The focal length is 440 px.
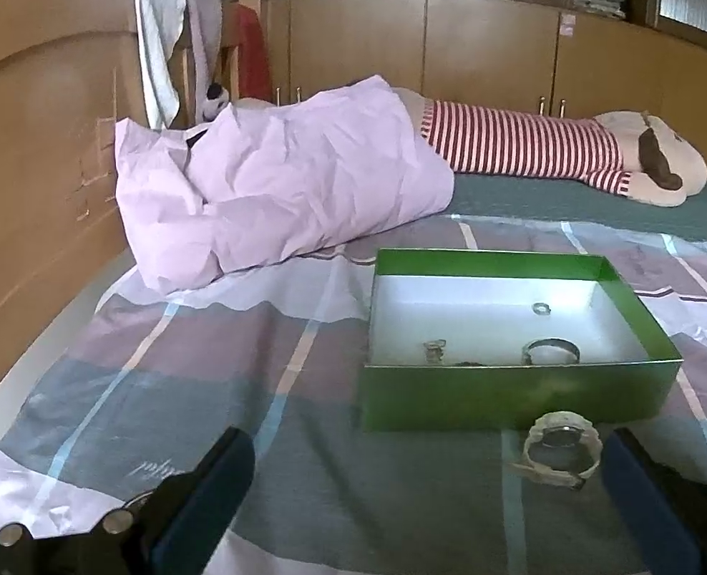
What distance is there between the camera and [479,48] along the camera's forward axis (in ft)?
3.501

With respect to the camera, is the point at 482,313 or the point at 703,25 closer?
the point at 482,313

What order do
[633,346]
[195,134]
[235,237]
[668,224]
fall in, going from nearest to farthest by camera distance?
[633,346] → [235,237] → [195,134] → [668,224]

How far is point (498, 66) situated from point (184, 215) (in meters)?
0.970

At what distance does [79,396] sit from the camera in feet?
1.278

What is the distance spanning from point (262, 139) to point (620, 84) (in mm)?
1073

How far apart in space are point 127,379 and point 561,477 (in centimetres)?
42.1

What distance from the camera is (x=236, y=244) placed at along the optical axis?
55.8 centimetres

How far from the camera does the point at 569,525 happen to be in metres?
0.255

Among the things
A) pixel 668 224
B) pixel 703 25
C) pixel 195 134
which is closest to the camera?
pixel 195 134

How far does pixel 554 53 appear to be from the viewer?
1.036 meters

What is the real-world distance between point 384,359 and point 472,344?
0.313 ft

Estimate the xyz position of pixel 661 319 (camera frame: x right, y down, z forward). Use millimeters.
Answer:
(389, 38, 459)

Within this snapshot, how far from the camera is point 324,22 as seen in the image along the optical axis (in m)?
1.077

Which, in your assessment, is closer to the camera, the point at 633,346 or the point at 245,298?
the point at 633,346

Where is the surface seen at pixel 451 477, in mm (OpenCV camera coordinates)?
(71, 144, 307)

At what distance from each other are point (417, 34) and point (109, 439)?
46.16 inches

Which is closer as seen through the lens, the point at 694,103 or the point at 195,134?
the point at 195,134

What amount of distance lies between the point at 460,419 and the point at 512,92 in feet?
3.561

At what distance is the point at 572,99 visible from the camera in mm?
1094

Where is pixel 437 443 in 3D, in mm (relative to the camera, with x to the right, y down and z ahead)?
(66, 127, 337)

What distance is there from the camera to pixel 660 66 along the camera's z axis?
97.9 centimetres

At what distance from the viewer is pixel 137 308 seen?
1.725 ft
